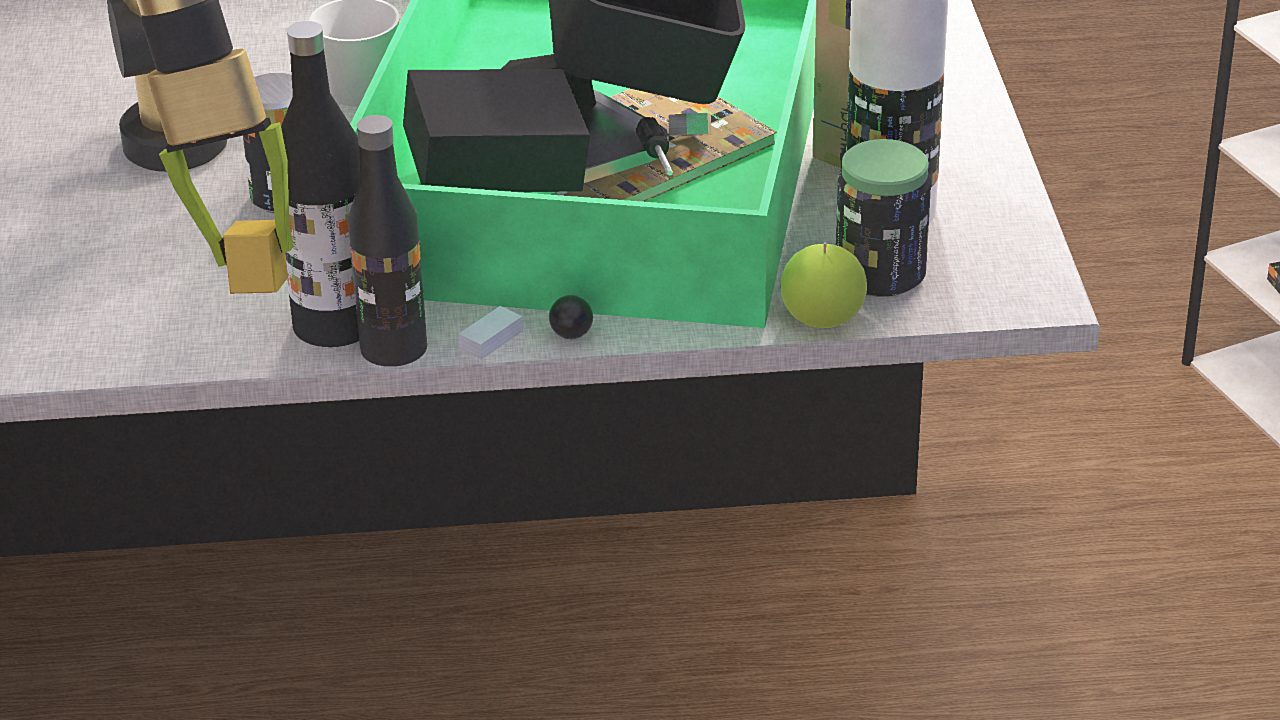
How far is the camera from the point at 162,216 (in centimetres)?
257.2

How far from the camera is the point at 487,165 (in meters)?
2.430

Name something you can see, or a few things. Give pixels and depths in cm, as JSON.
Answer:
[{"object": "ball", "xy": [571, 317], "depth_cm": 237.0}, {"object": "bottle", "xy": [319, 197], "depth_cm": 230.0}]

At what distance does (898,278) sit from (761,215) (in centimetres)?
16.5

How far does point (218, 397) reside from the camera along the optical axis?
2362mm

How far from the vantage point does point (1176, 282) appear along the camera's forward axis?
3.934 meters

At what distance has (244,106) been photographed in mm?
2163

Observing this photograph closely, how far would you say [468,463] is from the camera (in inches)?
135.71

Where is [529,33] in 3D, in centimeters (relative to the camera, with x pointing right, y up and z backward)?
(-11.8, 34.7, -284.7)

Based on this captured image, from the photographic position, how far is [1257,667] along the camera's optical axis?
3.261m

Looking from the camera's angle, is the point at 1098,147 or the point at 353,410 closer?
the point at 353,410

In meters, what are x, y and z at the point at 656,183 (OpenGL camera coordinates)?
(0.016, 0.170, -2.576)

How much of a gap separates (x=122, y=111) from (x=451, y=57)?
1.131 feet

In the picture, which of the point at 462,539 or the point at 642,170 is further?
the point at 462,539

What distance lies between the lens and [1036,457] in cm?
360.3

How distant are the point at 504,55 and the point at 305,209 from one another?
0.555 meters

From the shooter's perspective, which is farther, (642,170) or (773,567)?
(773,567)

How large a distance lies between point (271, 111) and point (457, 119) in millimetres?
194
